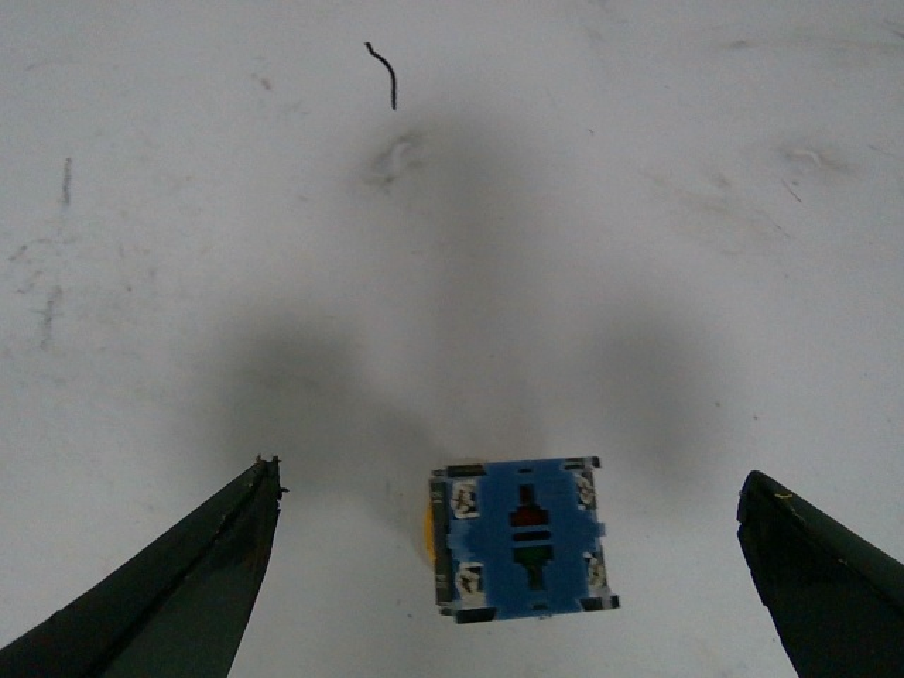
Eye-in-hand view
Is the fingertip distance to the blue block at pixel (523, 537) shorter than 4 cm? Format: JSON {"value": true}
